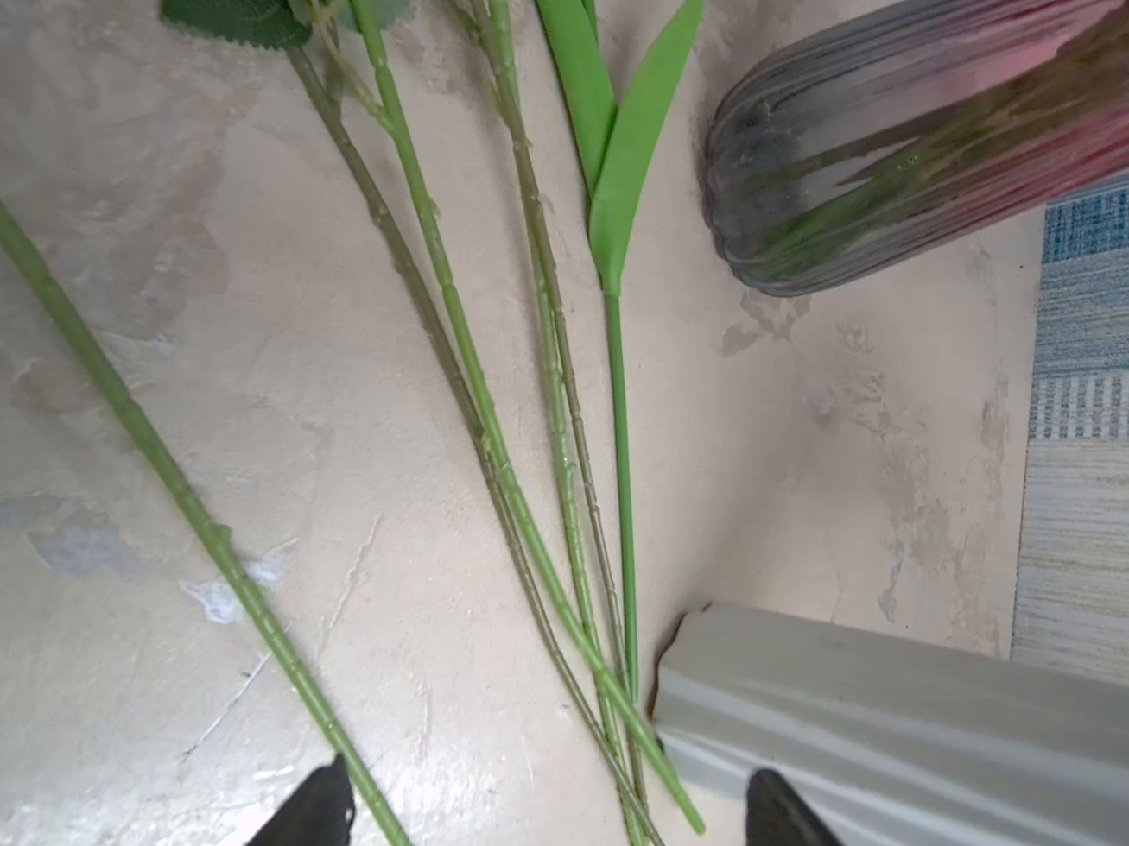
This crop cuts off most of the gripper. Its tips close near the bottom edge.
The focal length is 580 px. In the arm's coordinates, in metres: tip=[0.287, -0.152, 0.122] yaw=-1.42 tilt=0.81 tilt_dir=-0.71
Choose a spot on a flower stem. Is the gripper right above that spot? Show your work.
Flower stem: at (8, 236)
Where the gripper would land: (338, 659)
Error right in the image ≈ -0.075 m
Error up in the image ≈ 0.102 m
Image right, in the arm's axes = (cos(yaw), sin(yaw)) = (cos(-1.42), sin(-1.42)) = (0.150, -0.989)
Image up, in the arm's axes = (-sin(yaw), cos(yaw)) = (0.989, 0.150)
Move = error right × image right + error up × image up = -0.075 × (0.150, -0.989) + 0.102 × (0.989, 0.150) = (0.090, 0.089) m
New position = tip + move = (0.287, -0.152) + (0.090, 0.089) = (0.377, -0.063) m
Length of the move = √(0.090² + 0.089²) = 0.127 m
Lined up (within 0.02 m)? 0.127 ≥ 0.02, so no
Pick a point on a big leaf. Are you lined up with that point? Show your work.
Big leaf: at (647, 99)
Where the gripper would land: (338, 659)
Error right in the image ≈ 0.104 m
Error up in the image ≈ 0.188 m
Image right, in the arm's axes = (cos(yaw), sin(yaw)) = (cos(-1.42), sin(-1.42)) = (0.150, -0.989)
Image up, in the arm's axes = (-sin(yaw), cos(yaw)) = (0.989, 0.150)
Move = error right × image right + error up × image up = 0.104 × (0.150, -0.989) + 0.188 × (0.989, 0.150) = (0.202, -0.075) m
New position = tip + move = (0.287, -0.152) + (0.202, -0.075) = (0.489, -0.227) m
Length of the move = √(0.202² + (-0.075)²) = 0.215 m
Lined up (within 0.02 m)? 0.215 ≥ 0.02, so no
